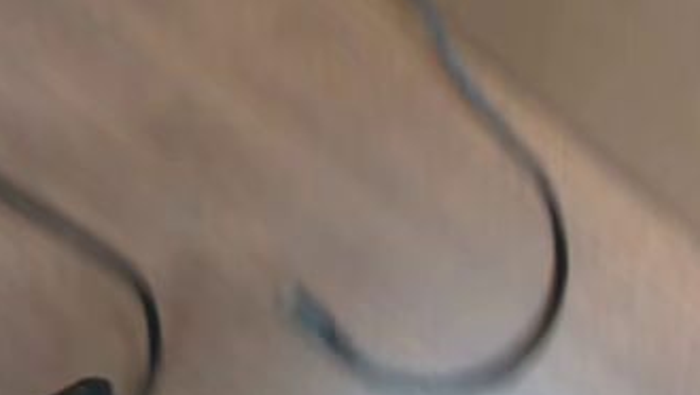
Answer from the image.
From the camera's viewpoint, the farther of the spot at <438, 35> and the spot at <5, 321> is the spot at <438, 35>.
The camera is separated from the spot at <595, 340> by 348mm.
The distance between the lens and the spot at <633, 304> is 358mm.
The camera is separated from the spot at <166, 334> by 315mm.
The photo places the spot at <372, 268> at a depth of 340mm.
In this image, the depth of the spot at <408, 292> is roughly 339mm.
